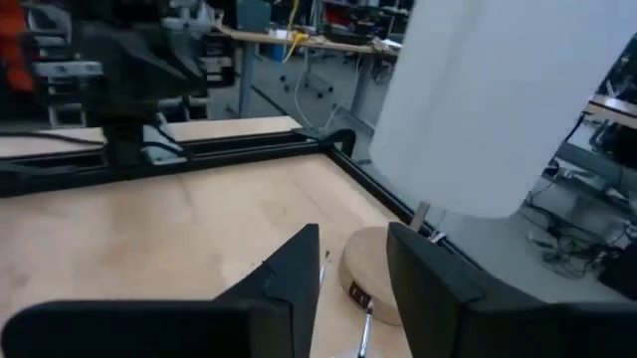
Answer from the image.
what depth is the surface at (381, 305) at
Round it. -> 35 centimeters
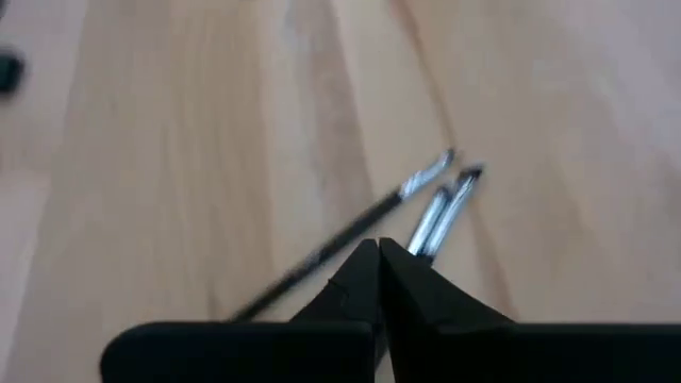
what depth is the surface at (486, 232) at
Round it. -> 15 centimeters
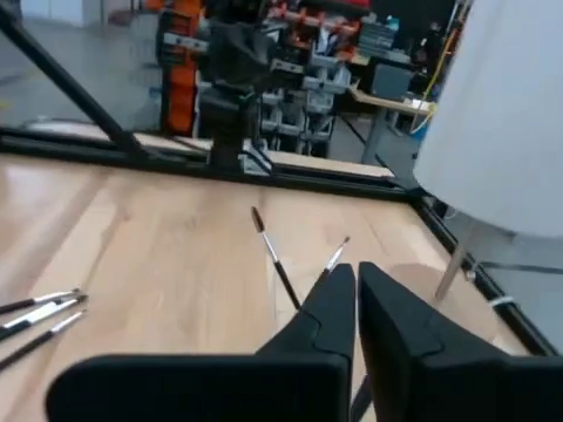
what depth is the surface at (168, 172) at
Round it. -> 65 centimeters
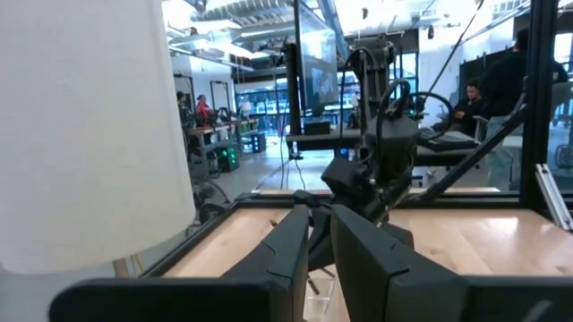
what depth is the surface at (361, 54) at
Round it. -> 55 centimeters
